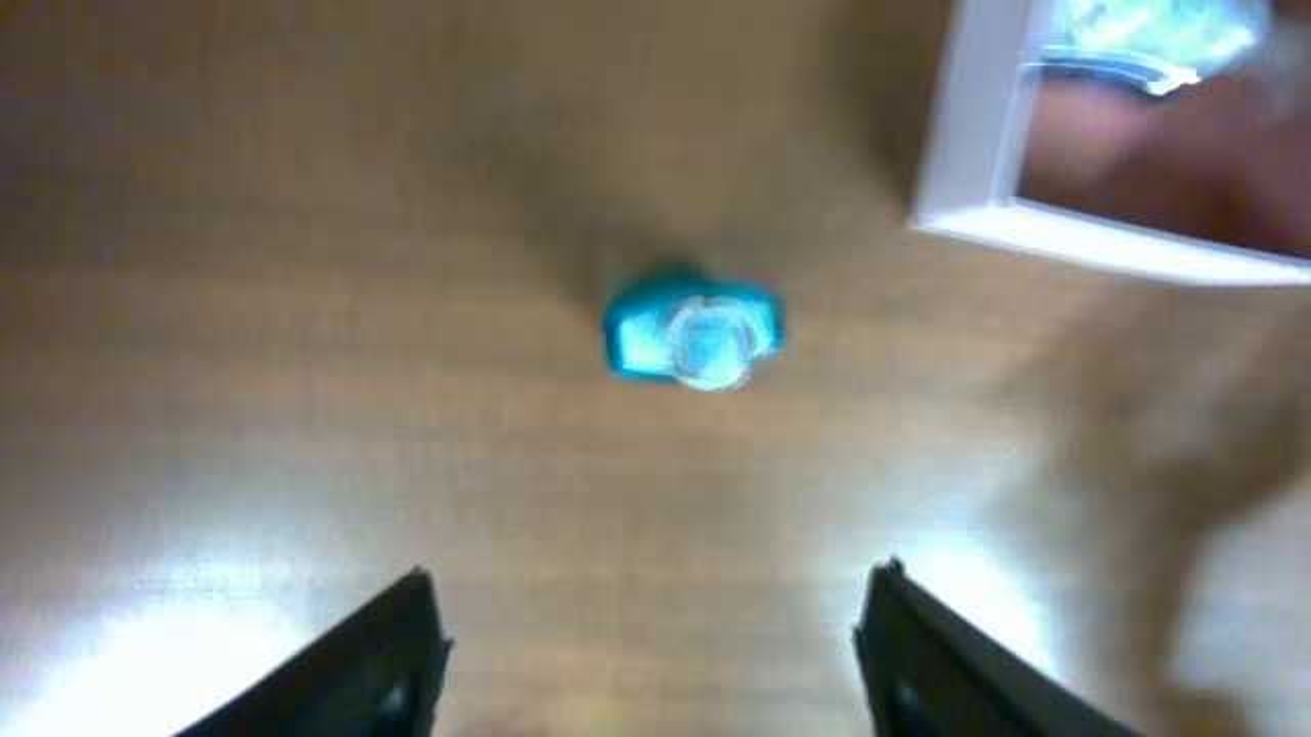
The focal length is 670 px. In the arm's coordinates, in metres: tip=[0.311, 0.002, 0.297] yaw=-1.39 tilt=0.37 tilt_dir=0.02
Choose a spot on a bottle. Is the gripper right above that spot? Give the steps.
Bottle: at (693, 326)
Spot straight below the gripper: (623, 382)
Gap right in the picture ~ 0.021 m
Gap up in the picture ~ 0.037 m
Picture right, in the arm's axes = (cos(yaw), sin(yaw)) = (cos(-1.39), sin(-1.39)) = (0.180, -0.984)
Picture up, in the arm's axes = (-sin(yaw), cos(yaw)) = (0.984, 0.180)
Move = gap right * picture right + gap up * picture up = 0.021 * (0.180, -0.984) + 0.037 * (0.984, 0.180) = (0.040, -0.014) m
Target = tip + move = (0.311, 0.002) + (0.040, -0.014) = (0.351, -0.012) m
Length of the move = sqrt(0.040**2 + (-0.014)**2) = 0.042 m
Lined up (within 0.02 m)? 0.042 >= 0.02, so no
